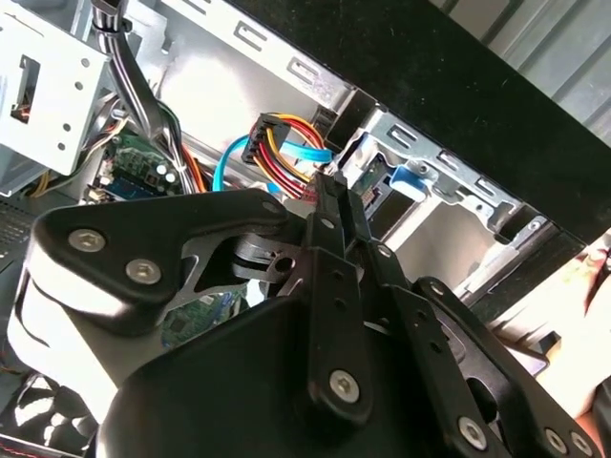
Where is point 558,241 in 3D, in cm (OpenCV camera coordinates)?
(11.5, 0.7, 17.0)

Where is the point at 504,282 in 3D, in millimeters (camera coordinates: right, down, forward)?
(97, 27, 183)

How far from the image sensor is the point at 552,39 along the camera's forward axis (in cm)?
27.9

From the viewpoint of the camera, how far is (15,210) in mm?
311

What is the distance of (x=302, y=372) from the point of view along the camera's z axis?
6.7 centimetres

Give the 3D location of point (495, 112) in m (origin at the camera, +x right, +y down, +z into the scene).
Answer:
(0.072, -0.043, 0.140)

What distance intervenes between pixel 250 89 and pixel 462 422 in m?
0.29

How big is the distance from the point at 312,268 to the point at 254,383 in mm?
34

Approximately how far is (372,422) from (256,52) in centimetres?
12.3

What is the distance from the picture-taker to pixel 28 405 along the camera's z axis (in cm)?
32.5

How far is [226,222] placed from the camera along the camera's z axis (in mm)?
98

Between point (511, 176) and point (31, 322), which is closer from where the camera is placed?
point (31, 322)

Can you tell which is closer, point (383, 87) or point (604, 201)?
point (383, 87)

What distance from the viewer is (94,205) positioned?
8.1 centimetres

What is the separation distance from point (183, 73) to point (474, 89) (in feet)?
0.79

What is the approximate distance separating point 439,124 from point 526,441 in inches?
4.16

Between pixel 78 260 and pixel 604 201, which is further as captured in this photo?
pixel 604 201

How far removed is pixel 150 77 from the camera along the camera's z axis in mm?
245

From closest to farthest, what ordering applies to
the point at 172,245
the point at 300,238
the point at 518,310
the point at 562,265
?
1. the point at 172,245
2. the point at 300,238
3. the point at 562,265
4. the point at 518,310

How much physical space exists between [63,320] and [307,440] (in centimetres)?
4.9

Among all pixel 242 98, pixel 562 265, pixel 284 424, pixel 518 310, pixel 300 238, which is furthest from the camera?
pixel 518 310

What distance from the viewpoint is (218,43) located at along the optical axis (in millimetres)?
290

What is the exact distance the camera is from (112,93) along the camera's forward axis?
229 millimetres
